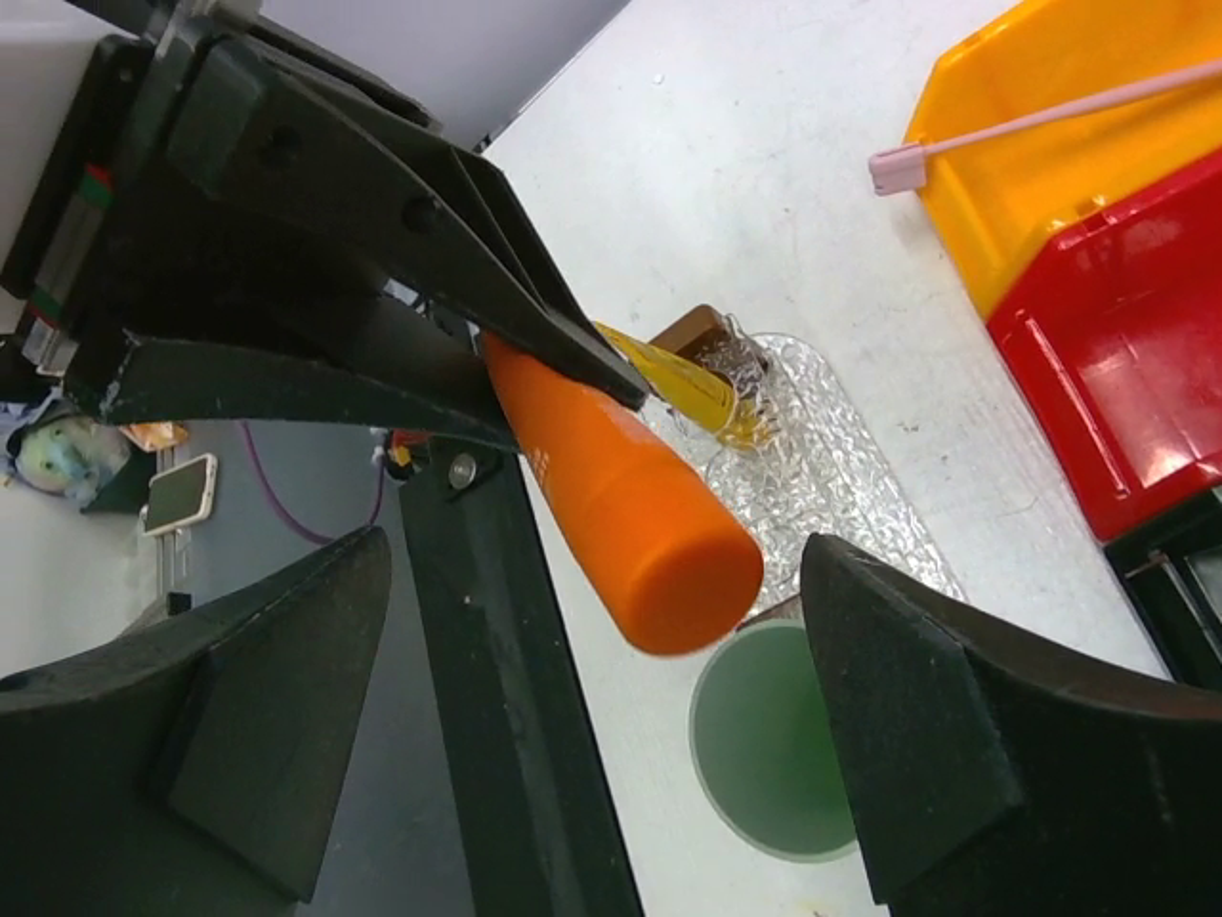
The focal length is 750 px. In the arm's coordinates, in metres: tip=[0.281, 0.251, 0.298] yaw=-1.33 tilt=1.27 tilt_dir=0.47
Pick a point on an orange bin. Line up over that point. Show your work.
Orange bin: at (999, 195)
Going straight down, the gripper lands at: (592, 550)
Offset right in the picture ≈ 0.062 m
Offset up in the picture ≈ 0.240 m
Picture right, in the arm's axes = (cos(yaw), sin(yaw)) = (cos(-1.33), sin(-1.33)) = (0.238, -0.971)
Picture up, in the arm's axes = (-sin(yaw), cos(yaw)) = (0.971, 0.238)
Move = offset right · picture right + offset up · picture up = 0.062 · (0.238, -0.971) + 0.240 · (0.971, 0.238) = (0.248, -0.003) m
Target = tip + move = (0.281, 0.251) + (0.248, -0.003) = (0.529, 0.248) m
Length of the move = √(0.248² + (-0.003)²) = 0.248 m
Lined up to begin with (within 0.02 m)? 0.248 ≥ 0.02, so no
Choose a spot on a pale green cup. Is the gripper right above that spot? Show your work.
Pale green cup: at (760, 736)
Going straight down, the gripper lands at: (592, 550)
Offset right in the picture ≈ -0.068 m (as if seen from straight overhead; perspective puts the point's pixel right of the landing spot)
Offset up in the picture ≈ -0.040 m
Picture right, in the arm's axes = (cos(yaw), sin(yaw)) = (cos(-1.33), sin(-1.33)) = (0.238, -0.971)
Picture up, in the arm's axes = (-sin(yaw), cos(yaw)) = (0.971, 0.238)
Move = offset right · picture right + offset up · picture up = -0.068 · (0.238, -0.971) + (-0.040) · (0.971, 0.238) = (-0.055, 0.057) m
Target = tip + move = (0.281, 0.251) + (-0.055, 0.057) = (0.226, 0.308) m
Length of the move = √((-0.055)² + 0.057²) = 0.079 m
Lined up (within 0.02 m)? 0.079 ≥ 0.02, so no
